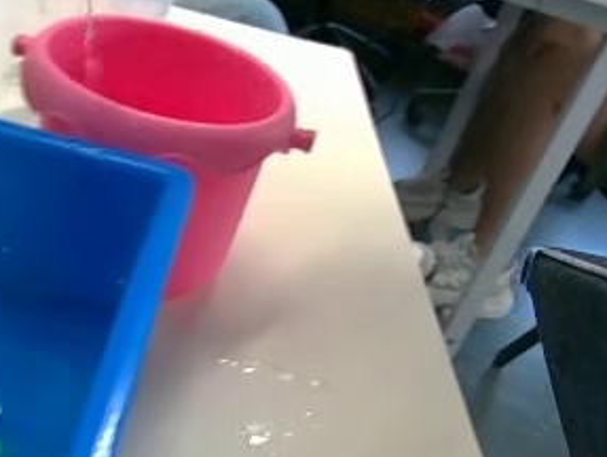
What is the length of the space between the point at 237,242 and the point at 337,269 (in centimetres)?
5.4

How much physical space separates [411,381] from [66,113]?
190mm

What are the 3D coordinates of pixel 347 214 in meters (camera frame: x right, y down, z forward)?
(0.024, -0.008, 0.491)

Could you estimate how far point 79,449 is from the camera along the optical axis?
0.628 feet

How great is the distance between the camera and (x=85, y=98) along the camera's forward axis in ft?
1.015

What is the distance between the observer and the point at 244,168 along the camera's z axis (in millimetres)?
332

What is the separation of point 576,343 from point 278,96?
284 mm

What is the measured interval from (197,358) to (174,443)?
5.4 cm

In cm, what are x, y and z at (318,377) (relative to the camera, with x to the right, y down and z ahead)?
(0.6, 6.4, 35.9)

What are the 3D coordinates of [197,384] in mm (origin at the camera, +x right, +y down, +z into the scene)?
(-43, 63, 332)

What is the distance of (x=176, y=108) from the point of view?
399 millimetres

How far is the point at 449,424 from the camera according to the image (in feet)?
1.183

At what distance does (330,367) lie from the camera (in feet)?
1.207

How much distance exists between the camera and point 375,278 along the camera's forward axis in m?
0.444

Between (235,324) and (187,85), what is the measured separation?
115 mm

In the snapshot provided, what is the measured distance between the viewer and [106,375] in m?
0.211

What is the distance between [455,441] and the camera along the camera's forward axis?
352 mm
